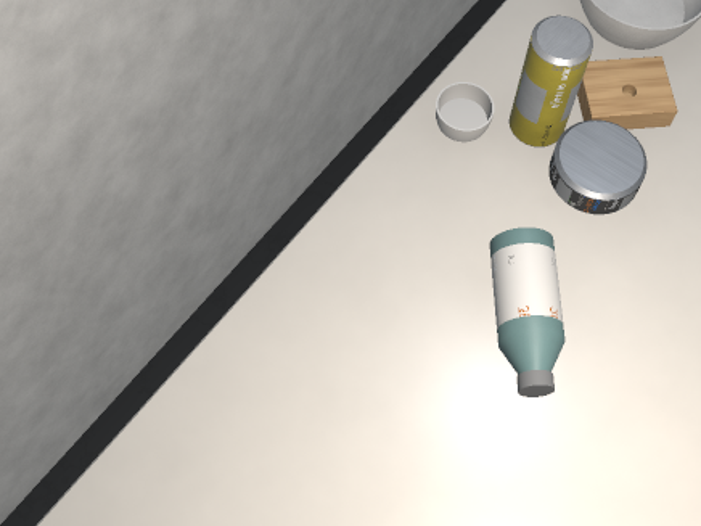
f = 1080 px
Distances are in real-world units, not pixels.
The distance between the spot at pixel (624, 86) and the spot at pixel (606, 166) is 10.0 centimeters.
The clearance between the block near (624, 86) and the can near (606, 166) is 0.6 centimeters.
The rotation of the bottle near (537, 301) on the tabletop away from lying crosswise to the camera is 89 deg.
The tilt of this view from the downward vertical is 26 deg.
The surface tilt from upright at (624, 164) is 90 deg.
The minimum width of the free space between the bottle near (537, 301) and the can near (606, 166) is 5.5 centimeters.
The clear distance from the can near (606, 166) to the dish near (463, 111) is 6.4 centimeters.
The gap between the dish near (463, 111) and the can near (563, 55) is 1.7 centimeters.
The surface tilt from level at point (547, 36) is 0 deg.
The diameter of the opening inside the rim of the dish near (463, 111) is 5.1 centimeters.
